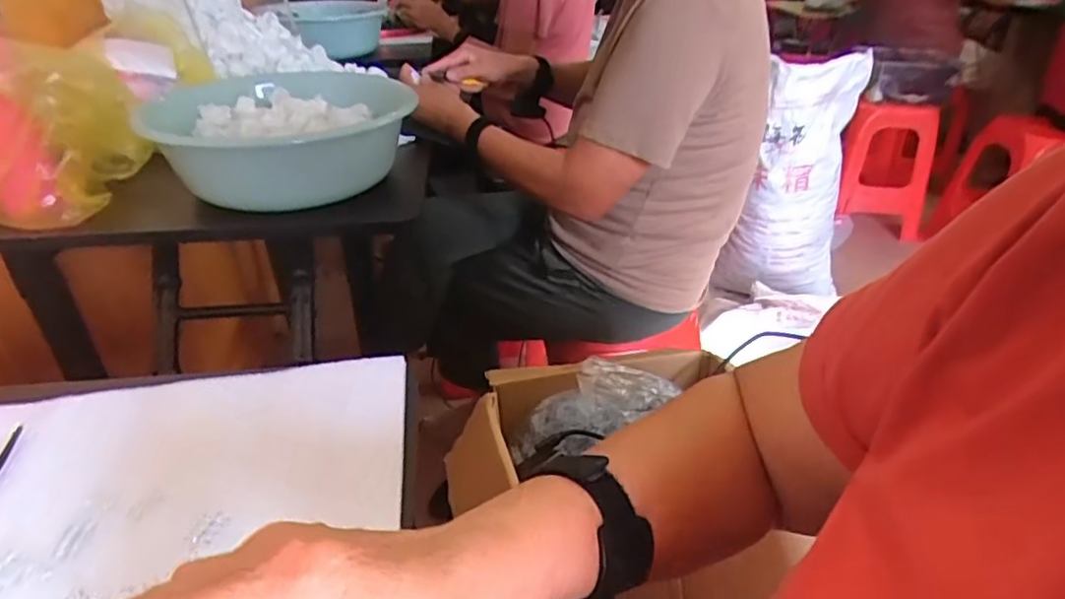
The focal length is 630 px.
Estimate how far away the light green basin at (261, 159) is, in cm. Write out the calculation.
Endpoints: (131, 120), (418, 104)
Actual size ~ 33.9 cm
Size in the image = sqrt((418 - 131)**2 + (120 - 104)**2) = 287 px
Distance = focal length * actual size / size in the image = 630 * 33.9 / 287 = 74.4 cm
